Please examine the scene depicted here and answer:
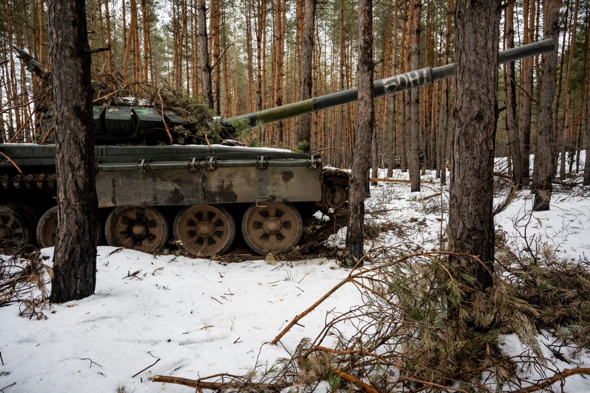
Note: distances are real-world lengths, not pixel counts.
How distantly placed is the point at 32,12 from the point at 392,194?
20714 millimetres

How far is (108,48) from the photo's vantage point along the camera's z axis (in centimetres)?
267

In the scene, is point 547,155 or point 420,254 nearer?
point 420,254

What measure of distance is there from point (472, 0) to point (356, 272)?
3.08 metres

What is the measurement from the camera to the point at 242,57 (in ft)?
86.8

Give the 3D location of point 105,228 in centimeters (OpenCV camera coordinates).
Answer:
(-295, 51, 481)

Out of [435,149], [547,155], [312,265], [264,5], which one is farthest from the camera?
[435,149]

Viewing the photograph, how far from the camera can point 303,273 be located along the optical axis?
164 inches

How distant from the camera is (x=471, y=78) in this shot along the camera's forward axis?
2199 mm

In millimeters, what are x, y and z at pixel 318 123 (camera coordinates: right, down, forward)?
(1892, -5899, 24844)

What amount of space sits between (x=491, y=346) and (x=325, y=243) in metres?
3.45

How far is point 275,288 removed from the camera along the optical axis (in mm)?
3652

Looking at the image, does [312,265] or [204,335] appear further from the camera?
[312,265]

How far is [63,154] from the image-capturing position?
8.71 ft

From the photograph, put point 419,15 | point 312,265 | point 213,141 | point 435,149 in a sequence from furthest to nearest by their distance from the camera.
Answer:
point 435,149 → point 419,15 → point 213,141 → point 312,265

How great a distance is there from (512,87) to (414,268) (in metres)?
8.41

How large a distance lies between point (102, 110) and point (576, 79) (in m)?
20.2

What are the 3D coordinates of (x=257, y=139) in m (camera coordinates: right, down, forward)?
(-0.72, -1.11, 5.99)

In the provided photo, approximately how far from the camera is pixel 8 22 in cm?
1423

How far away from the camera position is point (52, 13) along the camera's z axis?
2561mm

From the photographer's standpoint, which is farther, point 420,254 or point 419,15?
point 419,15

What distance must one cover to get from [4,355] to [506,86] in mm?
12948

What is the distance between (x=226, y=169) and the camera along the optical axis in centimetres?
466
